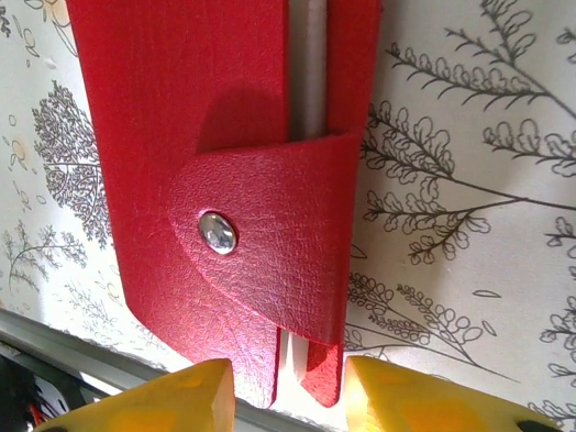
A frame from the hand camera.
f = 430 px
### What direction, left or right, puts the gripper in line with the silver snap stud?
left

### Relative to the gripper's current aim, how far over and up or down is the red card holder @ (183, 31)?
0.019 meters left, 0.069 meters up

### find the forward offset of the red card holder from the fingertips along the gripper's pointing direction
0.012 meters

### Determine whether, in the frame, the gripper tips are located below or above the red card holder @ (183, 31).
below

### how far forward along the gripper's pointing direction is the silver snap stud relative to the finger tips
0.010 meters

